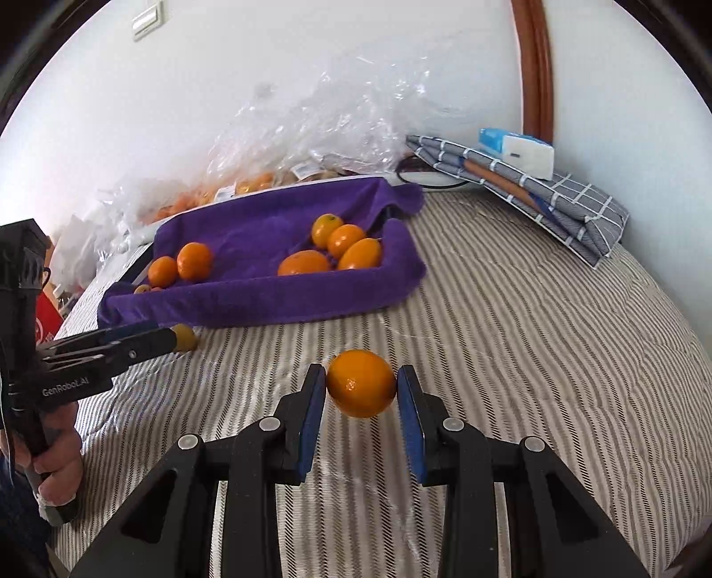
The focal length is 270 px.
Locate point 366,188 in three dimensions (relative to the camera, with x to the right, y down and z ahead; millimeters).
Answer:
(8, -140, 317)

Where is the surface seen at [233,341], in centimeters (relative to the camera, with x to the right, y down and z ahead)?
(-10.0, 3.1, 20.0)

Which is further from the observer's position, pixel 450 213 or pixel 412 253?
pixel 450 213

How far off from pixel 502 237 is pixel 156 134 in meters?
0.689

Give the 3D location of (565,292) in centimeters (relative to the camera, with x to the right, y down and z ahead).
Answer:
(18.1, -0.9, 19.2)

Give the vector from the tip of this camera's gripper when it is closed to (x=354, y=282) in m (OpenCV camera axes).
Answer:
(-0.005, -0.050, 0.055)

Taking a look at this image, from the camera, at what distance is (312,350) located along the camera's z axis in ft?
0.608

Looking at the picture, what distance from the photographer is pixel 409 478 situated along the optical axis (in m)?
0.115

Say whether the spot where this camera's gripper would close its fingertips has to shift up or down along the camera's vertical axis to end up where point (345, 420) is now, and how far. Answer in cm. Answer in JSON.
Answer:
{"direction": "down", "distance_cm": 3.0}

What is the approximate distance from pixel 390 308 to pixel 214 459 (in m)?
0.162

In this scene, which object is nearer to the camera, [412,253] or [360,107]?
[412,253]

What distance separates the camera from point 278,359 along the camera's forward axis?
0.182 m

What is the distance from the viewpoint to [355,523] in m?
0.100

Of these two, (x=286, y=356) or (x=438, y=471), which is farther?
(x=286, y=356)

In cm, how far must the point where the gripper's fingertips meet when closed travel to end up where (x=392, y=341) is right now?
5.8

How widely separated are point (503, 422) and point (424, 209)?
27.4 centimetres

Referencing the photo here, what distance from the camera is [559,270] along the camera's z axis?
213 mm

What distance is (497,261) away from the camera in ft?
0.768

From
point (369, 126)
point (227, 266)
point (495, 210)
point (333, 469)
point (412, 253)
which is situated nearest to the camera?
point (333, 469)

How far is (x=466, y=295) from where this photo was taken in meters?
0.206

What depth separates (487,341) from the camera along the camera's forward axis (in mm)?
171

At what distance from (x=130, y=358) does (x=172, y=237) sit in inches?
10.95

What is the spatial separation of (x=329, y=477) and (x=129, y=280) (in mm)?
339

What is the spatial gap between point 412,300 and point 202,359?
17.3 centimetres

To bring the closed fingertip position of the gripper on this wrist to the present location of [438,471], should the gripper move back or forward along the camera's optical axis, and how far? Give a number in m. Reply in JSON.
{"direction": "back", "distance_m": 0.064}

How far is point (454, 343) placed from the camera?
0.570 feet

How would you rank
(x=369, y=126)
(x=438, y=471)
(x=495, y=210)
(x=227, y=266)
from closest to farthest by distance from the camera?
1. (x=438, y=471)
2. (x=227, y=266)
3. (x=495, y=210)
4. (x=369, y=126)
